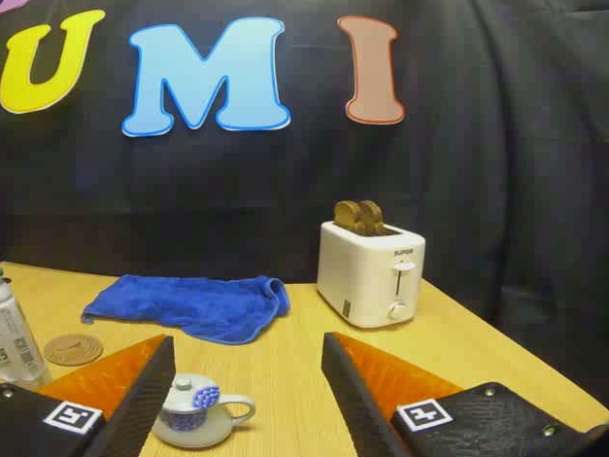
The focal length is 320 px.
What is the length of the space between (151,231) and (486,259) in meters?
0.764

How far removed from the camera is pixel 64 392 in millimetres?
69

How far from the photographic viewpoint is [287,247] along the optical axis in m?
0.699

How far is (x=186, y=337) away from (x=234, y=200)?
13.62 inches

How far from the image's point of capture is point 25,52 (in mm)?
425

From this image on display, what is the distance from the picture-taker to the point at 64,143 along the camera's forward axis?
53.7 centimetres

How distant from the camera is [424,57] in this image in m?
0.678

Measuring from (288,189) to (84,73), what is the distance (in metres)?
0.589

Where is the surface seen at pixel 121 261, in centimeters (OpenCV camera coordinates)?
(-42.1, 9.4, 63.3)

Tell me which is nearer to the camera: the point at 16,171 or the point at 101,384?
the point at 101,384

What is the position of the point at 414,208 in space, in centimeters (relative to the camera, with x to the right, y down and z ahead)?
(27.5, -5.1, 74.0)

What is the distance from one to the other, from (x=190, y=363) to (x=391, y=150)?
64.4 cm

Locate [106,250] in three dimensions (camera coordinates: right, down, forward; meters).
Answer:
(-0.458, 0.066, 0.620)

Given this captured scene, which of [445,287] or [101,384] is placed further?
[445,287]

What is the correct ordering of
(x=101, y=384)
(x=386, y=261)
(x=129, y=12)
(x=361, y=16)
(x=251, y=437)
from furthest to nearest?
(x=361, y=16) > (x=129, y=12) > (x=386, y=261) > (x=251, y=437) > (x=101, y=384)

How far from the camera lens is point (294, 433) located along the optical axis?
0.248 meters

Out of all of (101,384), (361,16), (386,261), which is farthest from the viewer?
(361,16)

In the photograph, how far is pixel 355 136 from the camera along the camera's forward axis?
0.678 metres

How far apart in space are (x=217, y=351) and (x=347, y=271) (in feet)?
0.812

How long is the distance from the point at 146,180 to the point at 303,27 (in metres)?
0.557

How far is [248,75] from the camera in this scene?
0.594 metres

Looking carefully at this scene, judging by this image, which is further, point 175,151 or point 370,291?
point 175,151

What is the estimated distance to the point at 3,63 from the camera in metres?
0.410
